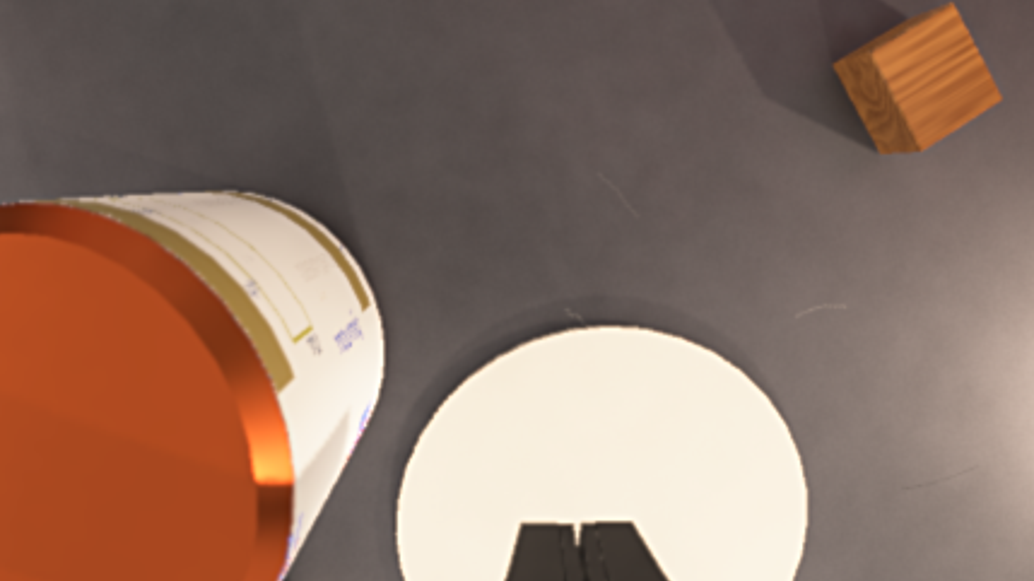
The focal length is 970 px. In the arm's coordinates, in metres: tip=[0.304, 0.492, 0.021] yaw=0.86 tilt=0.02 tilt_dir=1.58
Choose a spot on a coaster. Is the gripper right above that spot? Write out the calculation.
Coaster: at (606, 459)
Going straight down, the gripper lands at: (550, 432)
Gap right in the picture ≈ 0.014 m
Gap up in the picture ≈ -0.007 m
Picture right, in the arm's axes = (cos(yaw), sin(yaw)) = (cos(0.86), sin(0.86)) = (0.652, 0.758)
Picture up, in the arm's axes = (-sin(yaw), cos(yaw)) = (-0.758, 0.652)
Move = gap right × picture right + gap up × picture up = 0.014 × (0.652, 0.758) + (-0.007) × (-0.758, 0.652) = (0.014, 0.006) m
Target = tip + move = (0.304, 0.492) + (0.014, 0.006) = (0.318, 0.498) m
Distance to move = √(0.014² + 0.006²) = 0.015 m
Lined up (within 0.02 m)? 0.015 < 0.02, so yes
